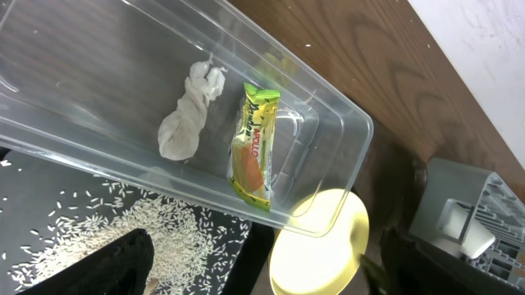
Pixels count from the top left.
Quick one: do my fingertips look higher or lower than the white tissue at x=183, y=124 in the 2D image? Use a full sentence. The fingertips are lower in the 2D image.
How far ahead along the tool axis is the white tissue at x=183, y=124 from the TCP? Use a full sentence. The white tissue at x=183, y=124 lies ahead of the gripper tips, along the gripper axis, by 16.1 cm.
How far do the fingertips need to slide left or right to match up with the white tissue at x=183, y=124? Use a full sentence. The lateral offset of the white tissue at x=183, y=124 from the gripper fingertips is 7.5 cm left.
